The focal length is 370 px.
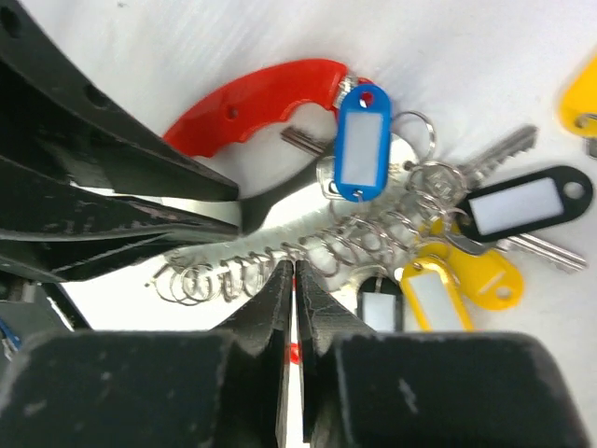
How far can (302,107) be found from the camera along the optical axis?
0.169 meters

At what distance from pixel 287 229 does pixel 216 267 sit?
0.049 m

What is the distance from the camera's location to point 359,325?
3.23 inches

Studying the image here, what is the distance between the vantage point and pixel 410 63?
150mm

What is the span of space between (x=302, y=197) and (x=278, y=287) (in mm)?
75

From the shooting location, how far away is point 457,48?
0.142m

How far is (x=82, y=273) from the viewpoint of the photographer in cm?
15.9

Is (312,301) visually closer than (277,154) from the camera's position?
Yes

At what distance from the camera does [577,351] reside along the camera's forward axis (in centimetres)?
14.2

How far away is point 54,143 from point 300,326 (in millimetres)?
114

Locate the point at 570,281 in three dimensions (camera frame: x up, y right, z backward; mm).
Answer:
(-22, 105, -140)

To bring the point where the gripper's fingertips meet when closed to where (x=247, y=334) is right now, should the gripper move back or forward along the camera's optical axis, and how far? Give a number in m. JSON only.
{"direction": "back", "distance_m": 0.075}

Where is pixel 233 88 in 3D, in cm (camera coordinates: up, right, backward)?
(6.5, -3.1, -17.3)

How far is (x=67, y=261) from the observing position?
14.3cm

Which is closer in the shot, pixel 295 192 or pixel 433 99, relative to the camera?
pixel 433 99

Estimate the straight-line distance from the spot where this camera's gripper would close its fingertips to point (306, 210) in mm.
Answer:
36

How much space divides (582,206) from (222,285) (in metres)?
0.167

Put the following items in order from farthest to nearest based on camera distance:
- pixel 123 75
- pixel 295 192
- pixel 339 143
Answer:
pixel 123 75 → pixel 295 192 → pixel 339 143

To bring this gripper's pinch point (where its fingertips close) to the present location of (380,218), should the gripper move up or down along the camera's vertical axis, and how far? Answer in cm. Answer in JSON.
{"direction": "up", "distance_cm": 2.0}

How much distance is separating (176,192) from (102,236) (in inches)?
2.30

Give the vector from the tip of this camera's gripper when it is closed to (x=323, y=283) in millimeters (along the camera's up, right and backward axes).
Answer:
(-12, 14, -29)

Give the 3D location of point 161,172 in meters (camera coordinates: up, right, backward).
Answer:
(0.023, -0.058, -0.154)

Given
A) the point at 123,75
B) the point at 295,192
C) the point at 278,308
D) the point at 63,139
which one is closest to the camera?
the point at 278,308

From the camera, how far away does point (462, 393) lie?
0.030m

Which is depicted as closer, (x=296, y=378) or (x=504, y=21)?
(x=296, y=378)

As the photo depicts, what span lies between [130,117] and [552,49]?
0.158 meters

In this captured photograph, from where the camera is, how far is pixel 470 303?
15.4 cm
